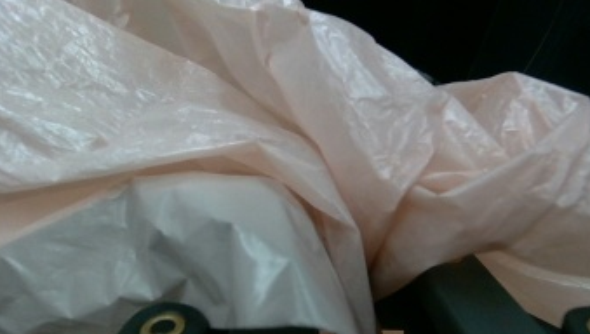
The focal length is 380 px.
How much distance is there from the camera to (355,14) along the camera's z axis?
1.56 meters

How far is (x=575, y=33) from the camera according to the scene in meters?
1.35

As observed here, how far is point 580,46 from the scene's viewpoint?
4.649ft

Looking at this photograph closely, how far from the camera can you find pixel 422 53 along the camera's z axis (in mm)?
1753

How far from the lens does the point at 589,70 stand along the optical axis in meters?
1.58

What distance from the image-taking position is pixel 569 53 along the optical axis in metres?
1.42

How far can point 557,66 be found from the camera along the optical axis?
57.11 inches

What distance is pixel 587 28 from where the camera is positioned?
53.71 inches
